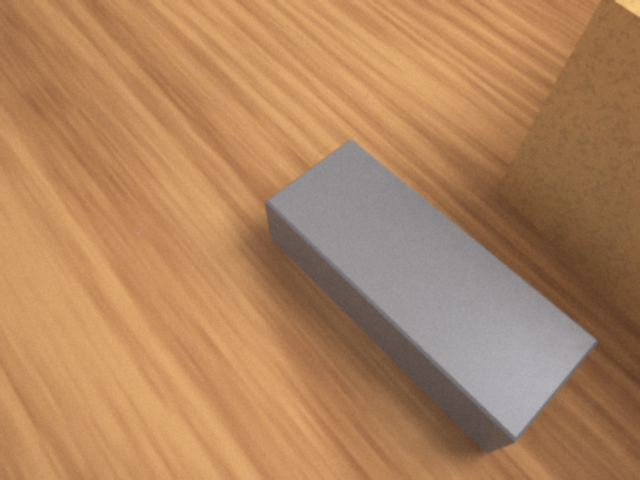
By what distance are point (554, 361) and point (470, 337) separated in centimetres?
3.3

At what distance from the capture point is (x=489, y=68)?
330mm

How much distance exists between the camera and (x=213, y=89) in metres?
0.318

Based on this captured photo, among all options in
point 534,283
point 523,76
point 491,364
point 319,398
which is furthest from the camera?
point 523,76

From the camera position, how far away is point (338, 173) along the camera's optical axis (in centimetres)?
24.2

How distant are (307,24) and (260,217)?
0.516ft

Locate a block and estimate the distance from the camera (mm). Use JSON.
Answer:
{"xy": [428, 294], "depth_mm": 213}

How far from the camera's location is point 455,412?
214mm

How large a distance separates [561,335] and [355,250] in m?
0.090

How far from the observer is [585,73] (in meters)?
0.201

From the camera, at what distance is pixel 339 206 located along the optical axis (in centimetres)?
23.3

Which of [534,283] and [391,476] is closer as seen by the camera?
[391,476]

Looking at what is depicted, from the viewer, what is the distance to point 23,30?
34.2 cm

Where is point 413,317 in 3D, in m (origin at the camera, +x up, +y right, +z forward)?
(-0.032, 0.038, 0.208)

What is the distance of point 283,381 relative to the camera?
0.757 feet

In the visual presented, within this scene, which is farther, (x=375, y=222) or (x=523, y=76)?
(x=523, y=76)

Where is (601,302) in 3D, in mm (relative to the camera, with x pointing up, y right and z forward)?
(-31, 140, 252)

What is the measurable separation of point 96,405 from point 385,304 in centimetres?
13.5
